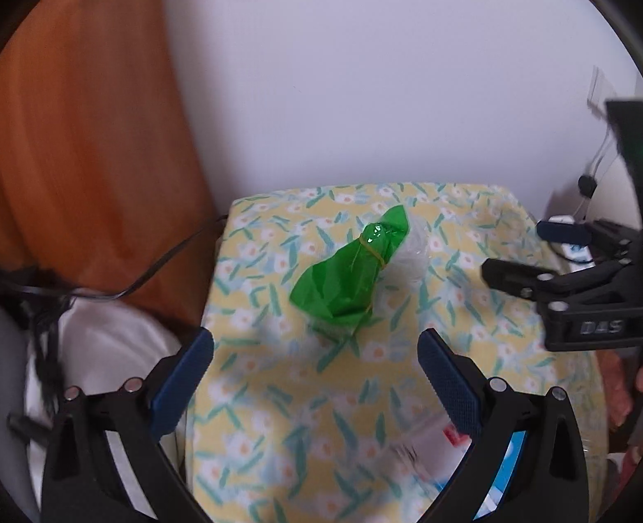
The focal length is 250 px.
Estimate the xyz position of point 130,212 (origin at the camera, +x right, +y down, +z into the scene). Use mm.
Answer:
(-124, -32, 129)

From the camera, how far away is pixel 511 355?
0.511 feet

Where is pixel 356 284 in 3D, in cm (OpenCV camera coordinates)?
(1.9, 1.3, 13.9)

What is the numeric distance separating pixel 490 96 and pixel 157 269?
0.414 metres

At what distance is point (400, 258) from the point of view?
0.217 metres

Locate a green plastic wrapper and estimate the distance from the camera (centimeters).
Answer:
(344,276), 13.8 centimeters

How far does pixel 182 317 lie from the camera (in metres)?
0.201

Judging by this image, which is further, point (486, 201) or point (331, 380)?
point (486, 201)

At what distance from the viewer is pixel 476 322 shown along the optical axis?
17.7cm

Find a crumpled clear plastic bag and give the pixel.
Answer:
(414, 255)

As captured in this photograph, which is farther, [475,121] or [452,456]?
[475,121]

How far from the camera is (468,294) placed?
0.194 meters

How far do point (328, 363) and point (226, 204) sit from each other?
0.244 meters

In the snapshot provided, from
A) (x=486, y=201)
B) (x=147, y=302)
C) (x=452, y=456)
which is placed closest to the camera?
(x=452, y=456)

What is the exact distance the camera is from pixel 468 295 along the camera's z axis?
193 mm

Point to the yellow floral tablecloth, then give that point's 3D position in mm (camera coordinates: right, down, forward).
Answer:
(278,407), at (-27, 95, 143)

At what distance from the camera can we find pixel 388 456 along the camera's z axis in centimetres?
12.2

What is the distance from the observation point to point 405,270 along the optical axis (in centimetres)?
21.0

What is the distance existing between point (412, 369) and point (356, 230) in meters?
0.135

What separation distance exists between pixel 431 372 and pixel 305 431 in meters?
0.094
